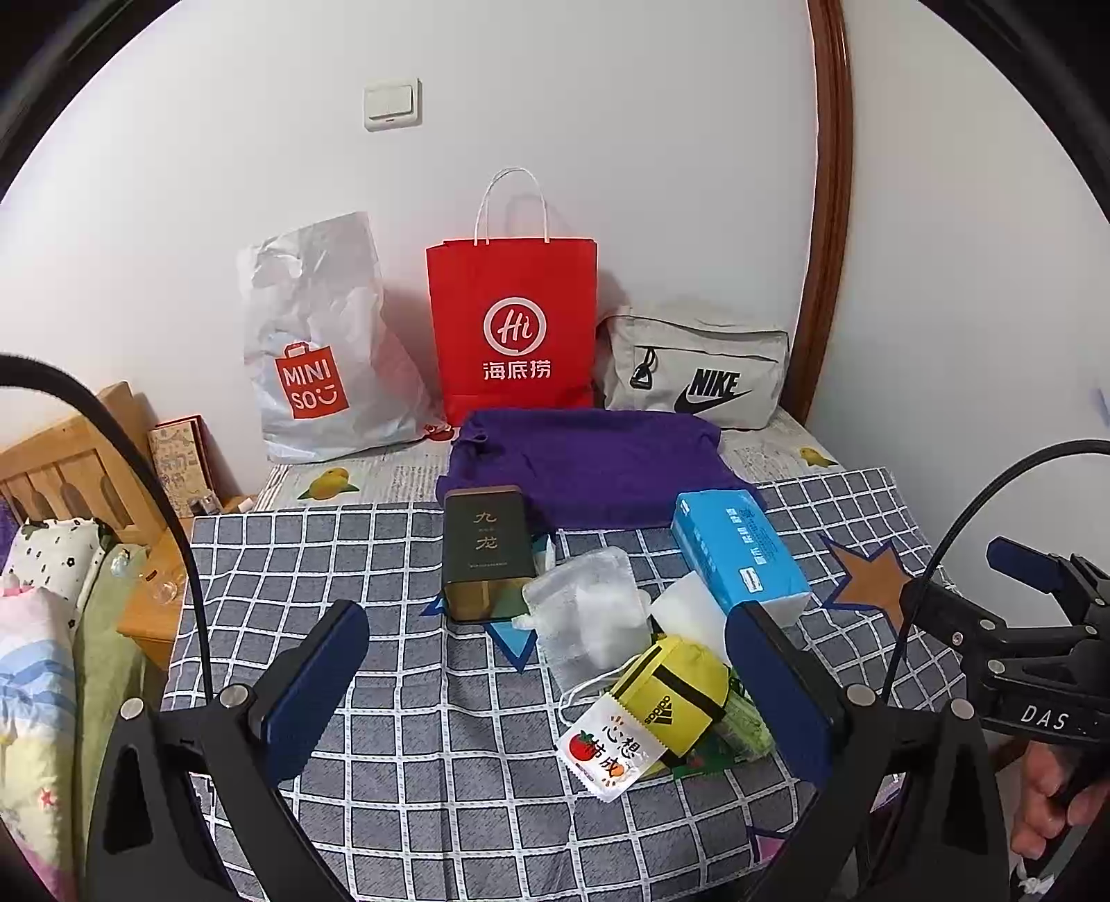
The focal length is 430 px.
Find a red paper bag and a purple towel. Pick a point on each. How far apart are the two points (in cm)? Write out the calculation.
Red paper bag: pixel (514, 334), depth ≈ 55.8 cm
Purple towel: pixel (590, 458), depth ≈ 56.9 cm
Gap across the image ≈ 20.0 cm
Depth gap = 56.9 - 55.8 = 1.1 cm
Distance = √(gap across the image² + depth gap²) = √(20.0² + 1.1²) = 20.0 cm
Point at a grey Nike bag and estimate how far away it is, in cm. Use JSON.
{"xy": [701, 368], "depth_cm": 60.4}
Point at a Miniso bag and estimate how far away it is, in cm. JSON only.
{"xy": [320, 347], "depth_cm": 43.9}
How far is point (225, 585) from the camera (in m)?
0.36
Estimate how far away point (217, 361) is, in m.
0.60
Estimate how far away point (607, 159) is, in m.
0.54
